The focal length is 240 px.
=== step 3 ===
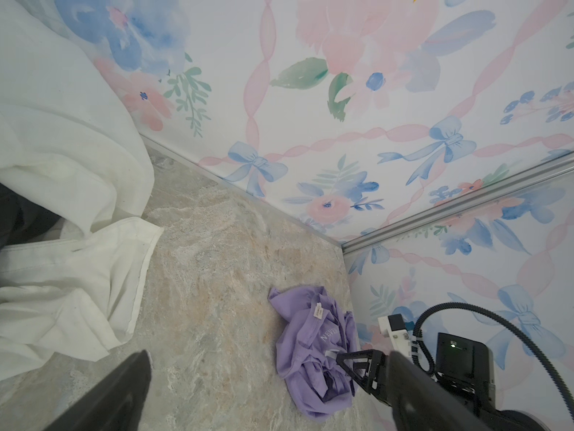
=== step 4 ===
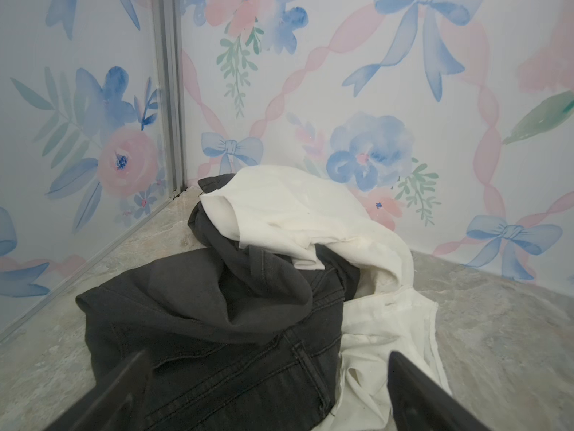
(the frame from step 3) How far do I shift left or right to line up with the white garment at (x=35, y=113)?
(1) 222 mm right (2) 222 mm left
(2) 222 mm left
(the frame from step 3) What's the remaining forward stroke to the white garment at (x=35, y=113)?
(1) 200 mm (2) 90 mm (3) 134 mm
(1) 200 mm
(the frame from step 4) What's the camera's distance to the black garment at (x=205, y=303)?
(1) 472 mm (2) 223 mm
(2) 223 mm
